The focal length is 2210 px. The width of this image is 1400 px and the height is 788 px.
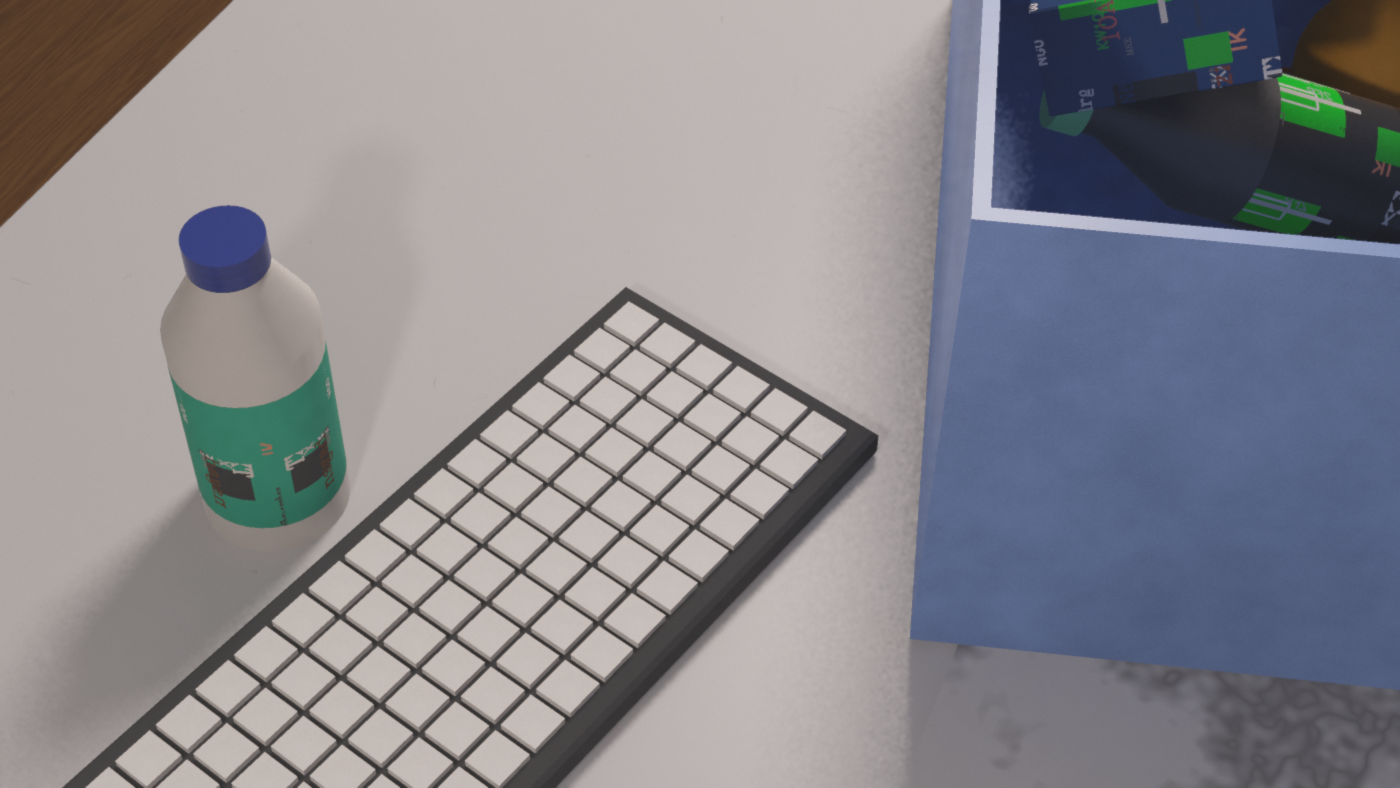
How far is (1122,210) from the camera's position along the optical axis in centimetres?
97.5

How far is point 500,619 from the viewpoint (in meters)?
0.813

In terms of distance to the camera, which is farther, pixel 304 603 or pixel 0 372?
pixel 0 372

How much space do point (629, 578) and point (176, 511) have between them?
0.184 metres

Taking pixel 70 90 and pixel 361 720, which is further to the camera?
pixel 70 90

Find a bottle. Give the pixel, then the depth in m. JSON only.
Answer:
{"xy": [1261, 156], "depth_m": 0.874}

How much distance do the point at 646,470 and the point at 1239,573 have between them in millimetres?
228

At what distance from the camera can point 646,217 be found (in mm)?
975

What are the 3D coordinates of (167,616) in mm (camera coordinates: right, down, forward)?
(-200, 84, 832)

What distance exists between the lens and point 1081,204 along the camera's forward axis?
977 mm

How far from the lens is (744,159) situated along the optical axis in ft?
3.280

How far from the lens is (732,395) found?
885 mm

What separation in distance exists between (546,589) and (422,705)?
0.068m

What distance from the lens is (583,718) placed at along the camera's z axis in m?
0.789

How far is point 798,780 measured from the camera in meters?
0.789

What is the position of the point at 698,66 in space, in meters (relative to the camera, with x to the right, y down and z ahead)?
(-0.001, -0.154, 1.041)

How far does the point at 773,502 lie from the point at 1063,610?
0.120 meters

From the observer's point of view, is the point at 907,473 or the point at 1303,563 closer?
the point at 1303,563
